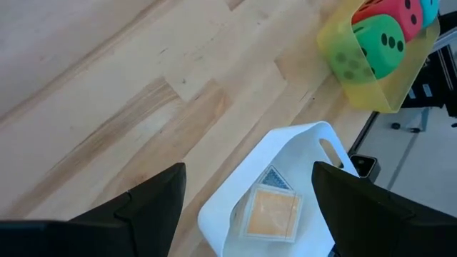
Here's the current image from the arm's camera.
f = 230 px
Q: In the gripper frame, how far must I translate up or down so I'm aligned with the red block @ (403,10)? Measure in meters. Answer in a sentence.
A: Move the gripper 0.110 metres up.
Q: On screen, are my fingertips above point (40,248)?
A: Yes.
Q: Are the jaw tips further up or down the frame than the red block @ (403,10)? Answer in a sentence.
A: In the frame, the jaw tips appear further down.
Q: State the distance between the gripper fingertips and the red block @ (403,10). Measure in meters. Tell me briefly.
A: About 0.416 metres from the red block @ (403,10).
